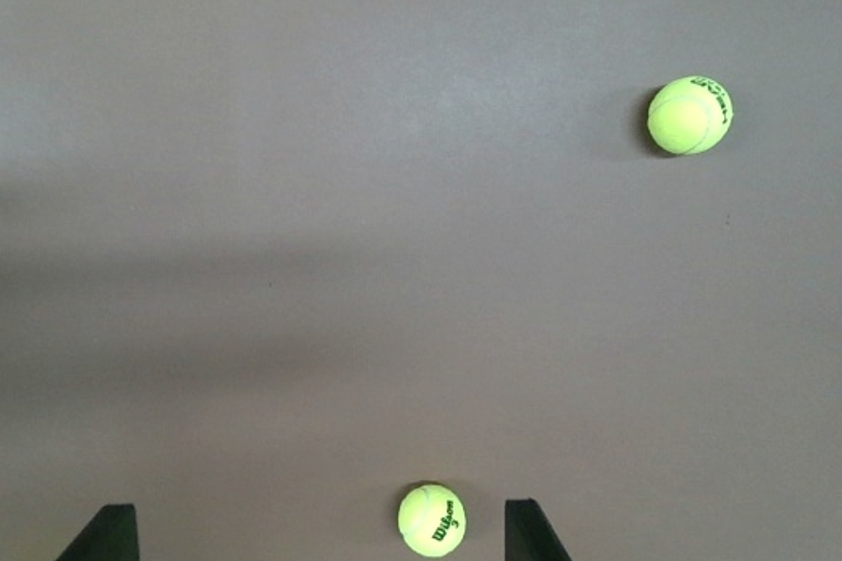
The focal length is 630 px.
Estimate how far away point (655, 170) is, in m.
0.593
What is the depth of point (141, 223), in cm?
61.4
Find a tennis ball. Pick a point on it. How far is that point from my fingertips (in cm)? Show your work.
Where the fingertips would meet: pixel (322, 510), depth ≈ 16.4 cm
Tennis ball: pixel (691, 110), depth ≈ 54.0 cm
Ahead = object depth - fingertip depth = 54.0 - 16.4 = 37.6 cm
Right of the fingertips ≈ 29.6 cm
Down from the fingertips ≈ -21.0 cm
Straight-line distance = √(ahead² + right² + down²) = √(37.6² + 29.6² + (-21.0)²) = 52.3 cm
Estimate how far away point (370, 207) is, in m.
0.606
